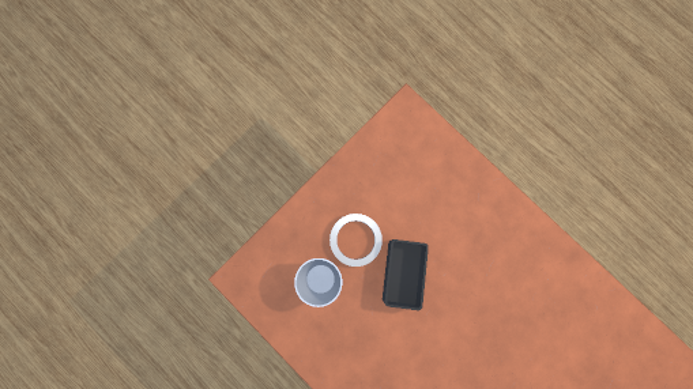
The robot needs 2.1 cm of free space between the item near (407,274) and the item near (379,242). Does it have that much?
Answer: No.
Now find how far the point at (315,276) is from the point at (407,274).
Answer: 18.4 cm.
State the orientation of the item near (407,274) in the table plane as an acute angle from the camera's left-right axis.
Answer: 83°.
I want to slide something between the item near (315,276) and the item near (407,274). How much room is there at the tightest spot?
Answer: 8.6 cm.
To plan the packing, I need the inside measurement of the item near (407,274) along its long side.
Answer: 11.6 cm.
